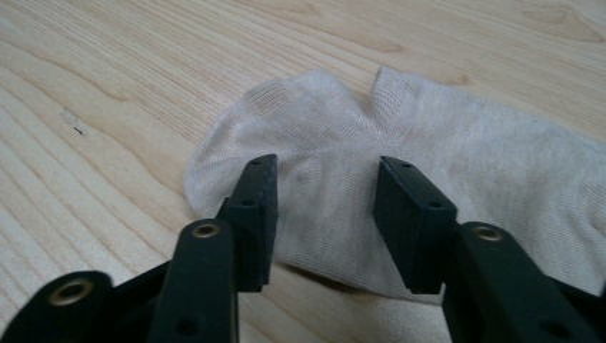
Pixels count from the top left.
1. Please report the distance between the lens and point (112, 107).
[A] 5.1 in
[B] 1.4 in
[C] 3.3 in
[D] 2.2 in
A
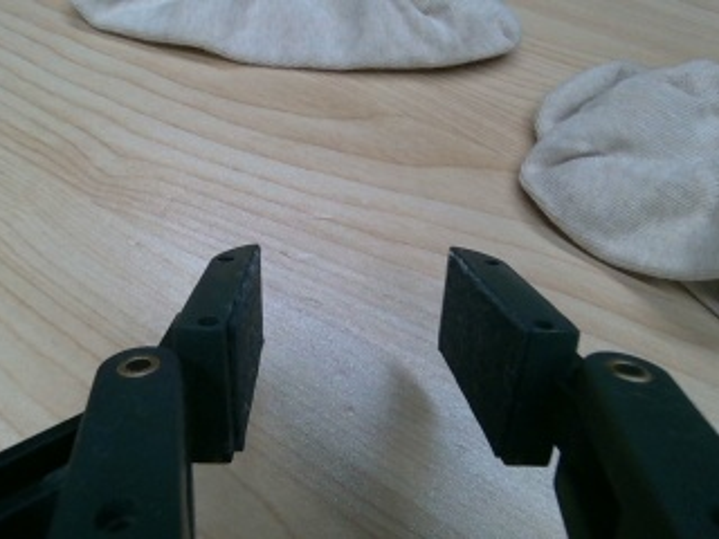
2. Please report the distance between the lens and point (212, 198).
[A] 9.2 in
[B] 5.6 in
B
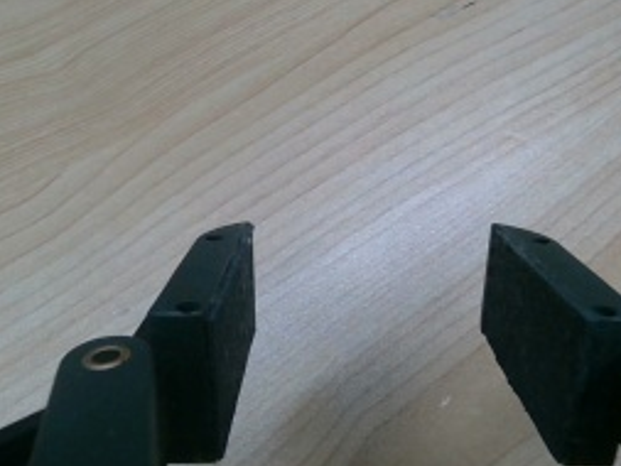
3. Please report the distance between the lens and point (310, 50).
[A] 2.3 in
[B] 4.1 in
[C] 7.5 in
C
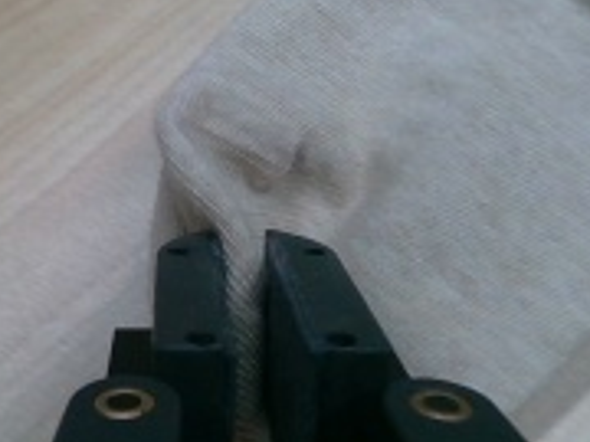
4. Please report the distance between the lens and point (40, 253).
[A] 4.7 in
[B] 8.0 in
A
